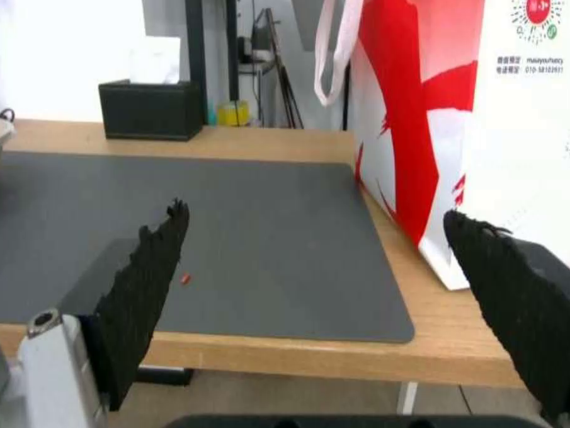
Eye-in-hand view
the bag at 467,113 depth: 10 in.
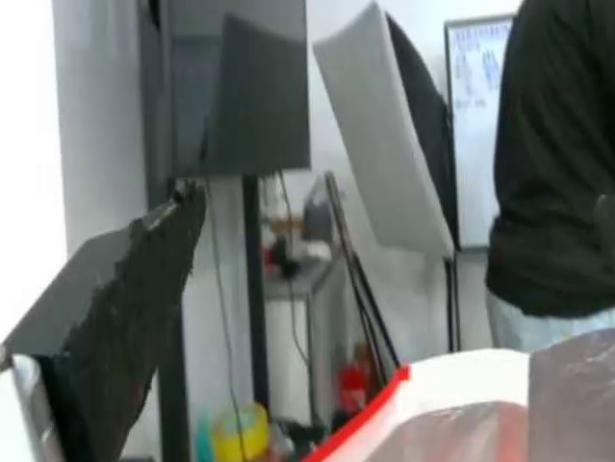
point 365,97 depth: 64 in.
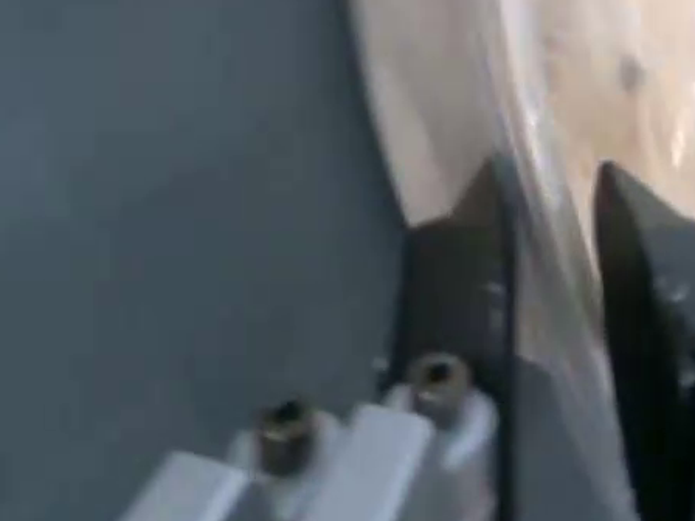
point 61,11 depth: 5 in.
